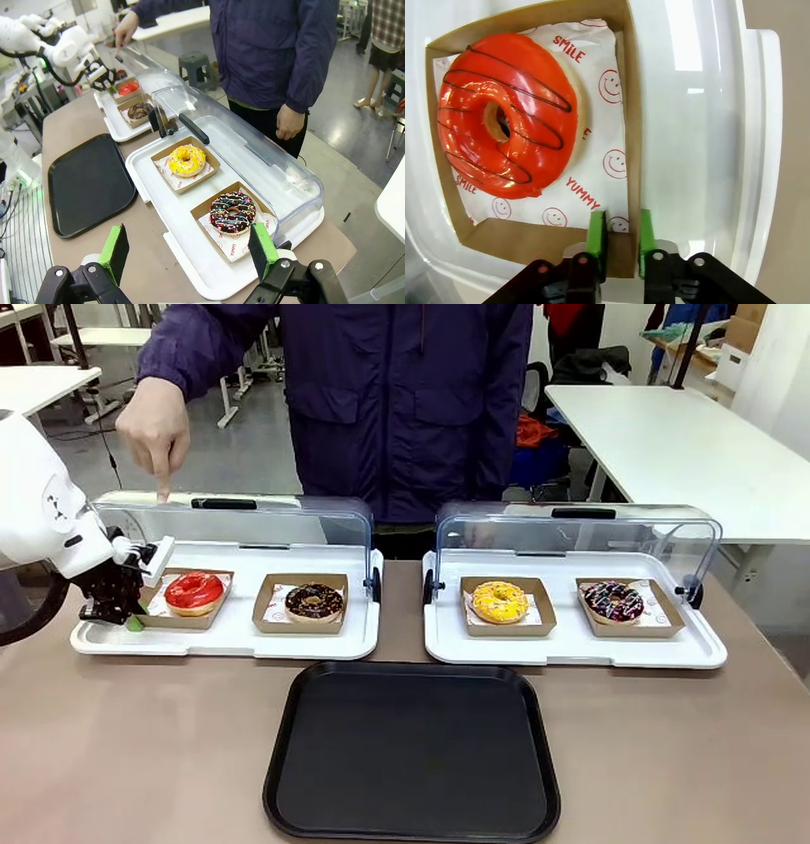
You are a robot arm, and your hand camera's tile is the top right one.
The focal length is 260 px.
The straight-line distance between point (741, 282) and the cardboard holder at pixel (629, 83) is 10.3 centimeters.
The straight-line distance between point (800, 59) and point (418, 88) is 28.2 centimeters.
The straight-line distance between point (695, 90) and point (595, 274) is 10.0 centimeters.
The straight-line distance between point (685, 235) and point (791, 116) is 9.5 centimeters.
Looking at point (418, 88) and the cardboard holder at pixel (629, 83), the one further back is point (418, 88).
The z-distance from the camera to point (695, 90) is 12.6 centimeters.
